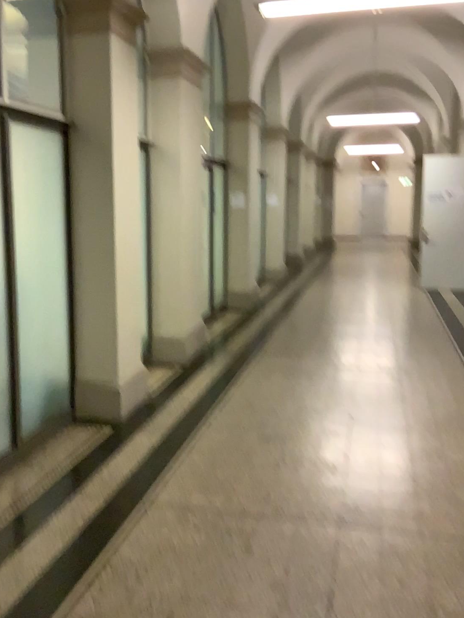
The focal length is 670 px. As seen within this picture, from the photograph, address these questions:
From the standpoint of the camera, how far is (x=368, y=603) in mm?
2866

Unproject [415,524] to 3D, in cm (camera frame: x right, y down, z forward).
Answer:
(95, 112, 360)

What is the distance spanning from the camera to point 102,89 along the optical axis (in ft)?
15.3

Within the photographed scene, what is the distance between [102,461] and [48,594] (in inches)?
60.0

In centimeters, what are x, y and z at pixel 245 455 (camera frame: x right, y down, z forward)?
(8, 97, 450)

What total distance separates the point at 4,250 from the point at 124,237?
117 cm

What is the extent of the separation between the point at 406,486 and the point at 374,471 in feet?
0.84

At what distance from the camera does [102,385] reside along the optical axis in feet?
16.4

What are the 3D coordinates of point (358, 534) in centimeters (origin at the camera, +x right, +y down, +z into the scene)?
(64, 114, 347)

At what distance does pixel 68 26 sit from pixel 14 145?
4.01 ft

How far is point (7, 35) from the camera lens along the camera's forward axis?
3.84 metres

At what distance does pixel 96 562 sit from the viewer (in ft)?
10.3

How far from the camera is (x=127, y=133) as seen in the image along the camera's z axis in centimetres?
486

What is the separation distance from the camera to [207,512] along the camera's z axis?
3679mm

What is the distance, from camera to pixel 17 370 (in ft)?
13.6

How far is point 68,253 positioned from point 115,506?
1.90 metres

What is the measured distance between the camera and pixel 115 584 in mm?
2959
